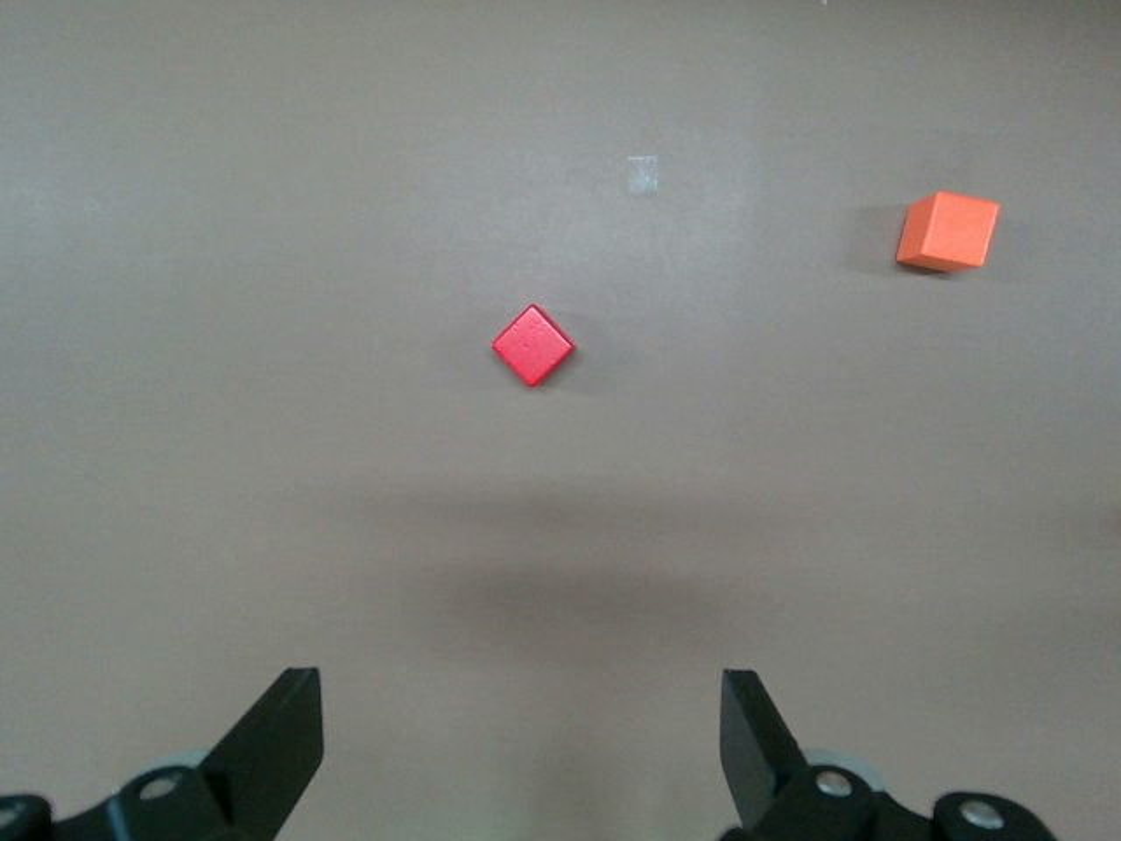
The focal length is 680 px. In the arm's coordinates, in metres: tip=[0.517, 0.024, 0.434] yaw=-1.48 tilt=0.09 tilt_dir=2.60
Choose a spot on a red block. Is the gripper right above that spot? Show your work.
Red block: at (531, 346)
Going straight down, the gripper lands at: (580, 418)
Error right in the picture ≈ -0.036 m
Error up in the picture ≈ 0.067 m
Picture right, in the arm's axes = (cos(yaw), sin(yaw)) = (cos(-1.48), sin(-1.48)) = (0.091, -0.996)
Picture up, in the arm's axes = (-sin(yaw), cos(yaw)) = (0.996, 0.091)
Move = error right * picture right + error up * picture up = -0.036 * (0.091, -0.996) + 0.067 * (0.996, 0.091) = (0.063, 0.042) m
Goal = tip + move = (0.517, 0.024) + (0.063, 0.042) = (0.580, 0.066) m
Distance to move = sqrt(0.063^2 + 0.042^2) = 0.076 m
Lined up (within 0.02 m)? 0.076 >= 0.02, so no
